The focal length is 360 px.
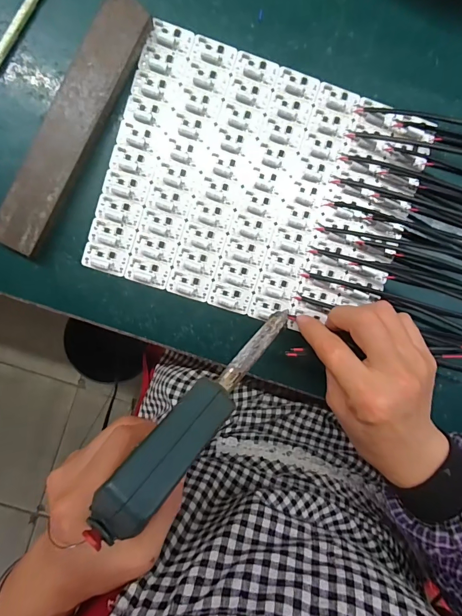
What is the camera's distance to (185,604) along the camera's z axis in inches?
8.05

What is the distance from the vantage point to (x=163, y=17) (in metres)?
0.268

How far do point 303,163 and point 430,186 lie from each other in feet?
0.364

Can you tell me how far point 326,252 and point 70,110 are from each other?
22.4 cm

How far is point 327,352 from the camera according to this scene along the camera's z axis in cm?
25.0

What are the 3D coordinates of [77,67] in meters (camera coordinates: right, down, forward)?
(-0.112, -0.175, 0.255)

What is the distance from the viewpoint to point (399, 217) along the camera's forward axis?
0.299 m

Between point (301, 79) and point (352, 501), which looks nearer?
point (301, 79)

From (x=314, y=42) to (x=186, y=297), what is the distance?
22.9 cm

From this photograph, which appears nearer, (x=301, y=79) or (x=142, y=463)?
(x=142, y=463)

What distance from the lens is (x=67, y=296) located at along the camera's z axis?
0.292m

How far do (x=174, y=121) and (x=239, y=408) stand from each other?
0.274 meters

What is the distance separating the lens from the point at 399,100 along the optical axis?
0.947 feet

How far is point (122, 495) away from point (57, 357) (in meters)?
0.868

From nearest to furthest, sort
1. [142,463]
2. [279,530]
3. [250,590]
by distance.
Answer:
[142,463]
[250,590]
[279,530]

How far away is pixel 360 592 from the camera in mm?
210

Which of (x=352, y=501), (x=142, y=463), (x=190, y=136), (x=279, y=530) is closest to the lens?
(x=142, y=463)

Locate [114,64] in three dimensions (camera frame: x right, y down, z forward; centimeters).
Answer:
(-8.5, -18.0, 25.7)

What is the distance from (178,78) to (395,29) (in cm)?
17.9

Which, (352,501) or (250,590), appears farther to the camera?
(352,501)

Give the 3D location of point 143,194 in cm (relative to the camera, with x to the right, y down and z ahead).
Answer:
(-7.0, -9.1, 28.4)

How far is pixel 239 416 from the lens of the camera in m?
0.370

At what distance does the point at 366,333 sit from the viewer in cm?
23.7
